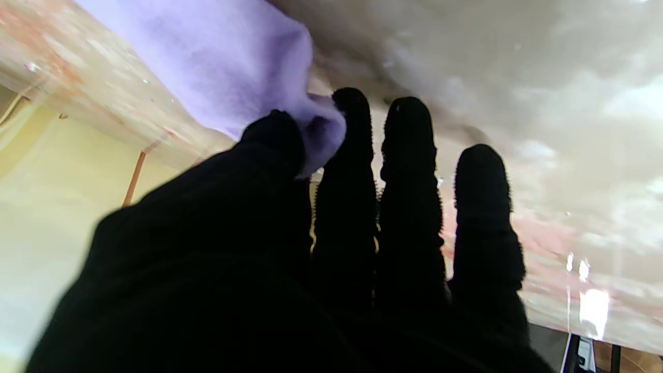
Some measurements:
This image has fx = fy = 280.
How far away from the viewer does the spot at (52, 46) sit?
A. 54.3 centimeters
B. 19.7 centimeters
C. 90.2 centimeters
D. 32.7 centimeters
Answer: B.
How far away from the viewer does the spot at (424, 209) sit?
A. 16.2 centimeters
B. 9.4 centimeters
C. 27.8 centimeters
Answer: B.
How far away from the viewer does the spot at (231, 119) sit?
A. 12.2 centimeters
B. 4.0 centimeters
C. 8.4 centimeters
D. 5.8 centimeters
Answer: A.
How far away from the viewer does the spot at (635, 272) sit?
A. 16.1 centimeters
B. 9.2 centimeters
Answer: A.
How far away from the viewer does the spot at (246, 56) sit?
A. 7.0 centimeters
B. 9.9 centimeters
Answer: B.
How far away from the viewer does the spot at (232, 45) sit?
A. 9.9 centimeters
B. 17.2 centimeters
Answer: A.
